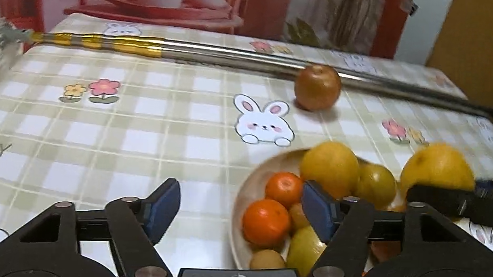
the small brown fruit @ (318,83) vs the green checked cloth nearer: The green checked cloth
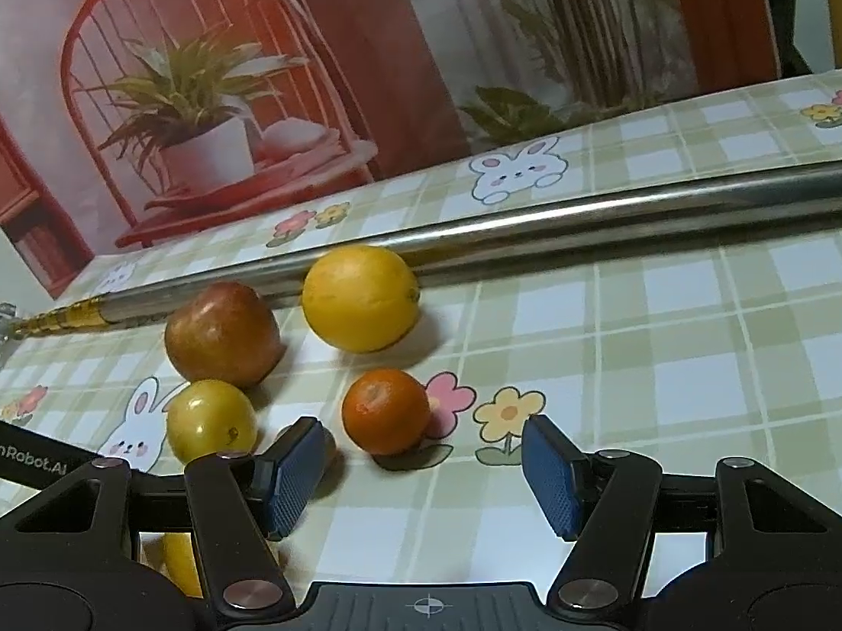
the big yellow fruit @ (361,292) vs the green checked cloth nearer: The green checked cloth
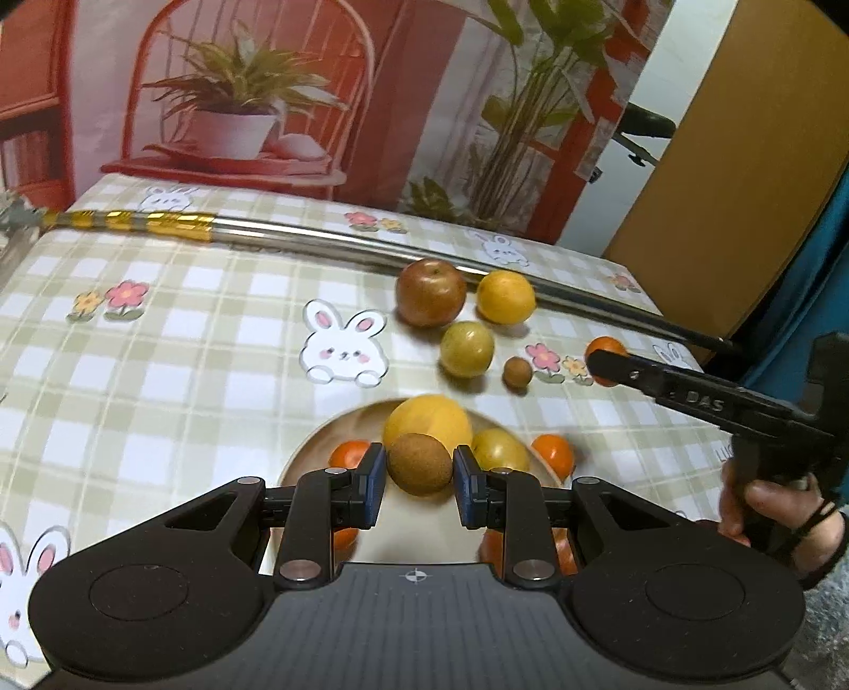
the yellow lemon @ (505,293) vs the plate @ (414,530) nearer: The plate
